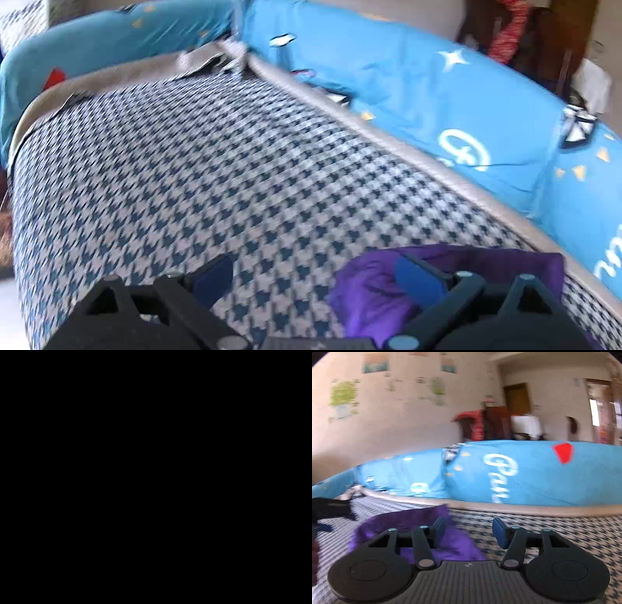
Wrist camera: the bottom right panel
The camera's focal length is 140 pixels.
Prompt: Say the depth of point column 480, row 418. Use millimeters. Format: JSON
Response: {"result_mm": 1411}

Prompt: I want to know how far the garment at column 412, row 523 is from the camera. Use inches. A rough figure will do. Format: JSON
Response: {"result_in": 12}

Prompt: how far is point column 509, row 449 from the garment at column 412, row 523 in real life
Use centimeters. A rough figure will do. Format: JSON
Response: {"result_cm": 30}

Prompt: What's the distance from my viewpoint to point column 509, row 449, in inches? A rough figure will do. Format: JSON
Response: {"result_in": 14}

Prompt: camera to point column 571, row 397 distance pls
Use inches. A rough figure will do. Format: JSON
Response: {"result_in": 95}

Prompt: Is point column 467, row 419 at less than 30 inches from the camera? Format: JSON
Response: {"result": false}

